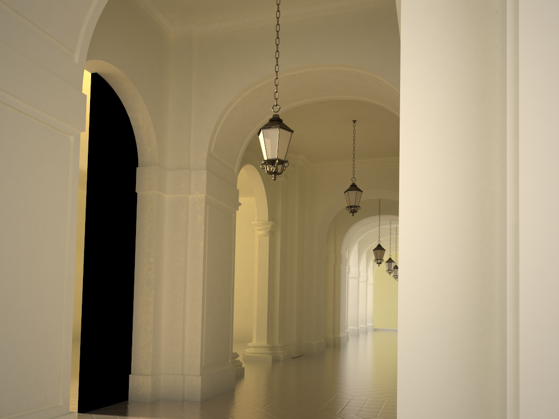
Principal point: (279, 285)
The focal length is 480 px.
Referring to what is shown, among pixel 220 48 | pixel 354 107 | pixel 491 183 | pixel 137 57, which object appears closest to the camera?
pixel 491 183

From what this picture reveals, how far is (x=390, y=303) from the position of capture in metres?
41.6

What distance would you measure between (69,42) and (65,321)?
9.90 feet

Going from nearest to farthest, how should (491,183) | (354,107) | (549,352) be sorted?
(549,352) < (491,183) < (354,107)

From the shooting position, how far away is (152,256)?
8148mm

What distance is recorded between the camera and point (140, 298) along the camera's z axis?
322 inches

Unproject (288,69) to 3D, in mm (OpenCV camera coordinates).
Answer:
(151, -3623, 7988)

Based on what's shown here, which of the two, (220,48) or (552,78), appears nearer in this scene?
(552,78)

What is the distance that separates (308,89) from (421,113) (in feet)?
21.0

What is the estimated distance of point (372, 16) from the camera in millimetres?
7601

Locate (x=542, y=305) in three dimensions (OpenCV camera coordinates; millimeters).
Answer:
(1260, 94, 2292)

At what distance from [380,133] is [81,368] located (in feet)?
33.7

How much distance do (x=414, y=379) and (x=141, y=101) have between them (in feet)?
22.4

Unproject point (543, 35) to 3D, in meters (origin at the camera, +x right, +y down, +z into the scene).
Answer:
(1.30, -1.23, 2.35)

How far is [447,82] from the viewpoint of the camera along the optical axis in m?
2.86

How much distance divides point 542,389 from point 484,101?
65.1 inches

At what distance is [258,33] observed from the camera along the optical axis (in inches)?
322

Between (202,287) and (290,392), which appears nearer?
(202,287)

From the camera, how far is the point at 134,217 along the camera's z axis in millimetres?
8213

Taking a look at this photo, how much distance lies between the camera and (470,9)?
284cm

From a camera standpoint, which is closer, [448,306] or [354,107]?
[448,306]

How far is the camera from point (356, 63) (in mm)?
7637

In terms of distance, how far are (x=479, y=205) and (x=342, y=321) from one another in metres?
18.5
